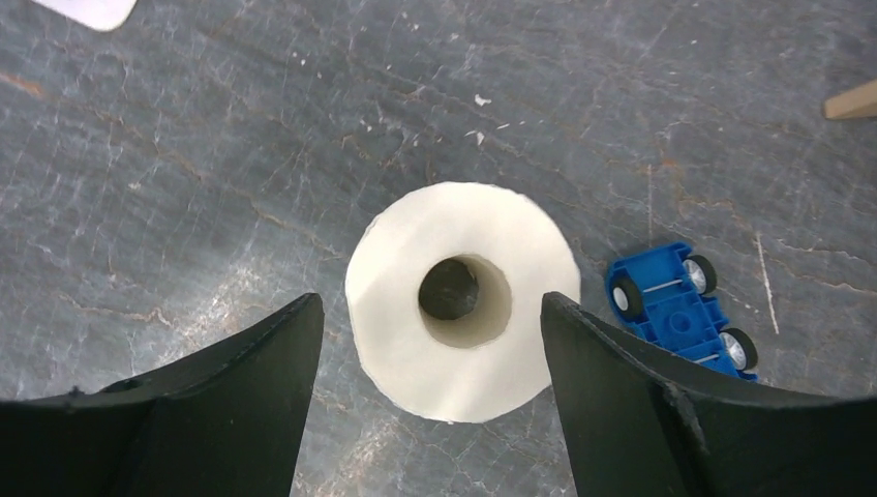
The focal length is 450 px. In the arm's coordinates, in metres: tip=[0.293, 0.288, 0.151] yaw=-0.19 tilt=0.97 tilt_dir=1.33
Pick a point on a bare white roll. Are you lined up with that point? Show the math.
Bare white roll: pixel (458, 370)
Where the gripper would land, going straight down: (419, 293)
Gap right in the image ~ 0.013 m
Gap up in the image ~ -0.029 m
Image right, in the arm's axes = (cos(yaw), sin(yaw)) = (cos(-0.19), sin(-0.19)) = (0.982, -0.189)
Image up, in the arm's axes = (-sin(yaw), cos(yaw)) = (0.189, 0.982)
Move = gap right * image right + gap up * image up = 0.013 * (0.982, -0.189) + (-0.029) * (0.189, 0.982) = (0.007, -0.031) m
Target = tip + move = (0.293, 0.288) + (0.007, -0.031) = (0.300, 0.257) m
Distance to move = sqrt(0.007**2 + (-0.031)**2) = 0.032 m
Lined up (within 0.02 m)? 0.032 >= 0.02, so no
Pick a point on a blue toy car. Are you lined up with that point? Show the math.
Blue toy car: pixel (659, 282)
Where the gripper would land, going straight down: (419, 293)
Gap right in the image ~ 0.149 m
Gap up in the image ~ 0.007 m
Image right, in the arm's axes = (cos(yaw), sin(yaw)) = (cos(-0.19), sin(-0.19)) = (0.982, -0.189)
Image up, in the arm's axes = (-sin(yaw), cos(yaw)) = (0.189, 0.982)
Move = gap right * image right + gap up * image up = 0.149 * (0.982, -0.189) + 0.007 * (0.189, 0.982) = (0.148, -0.021) m
Target = tip + move = (0.293, 0.288) + (0.148, -0.021) = (0.441, 0.267) m
Distance to move = sqrt(0.148**2 + (-0.021)**2) = 0.149 m
Lined up (within 0.02 m)? 0.149 >= 0.02, so no
